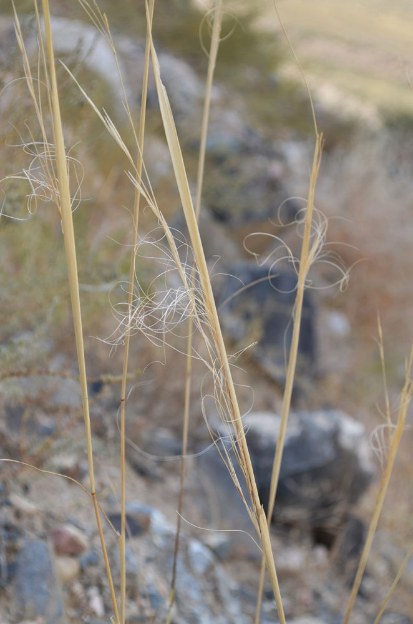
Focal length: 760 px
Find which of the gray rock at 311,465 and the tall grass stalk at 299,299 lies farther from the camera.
the gray rock
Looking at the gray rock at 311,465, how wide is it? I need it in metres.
0.194 m
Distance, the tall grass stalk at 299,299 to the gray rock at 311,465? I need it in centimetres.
59.7 cm
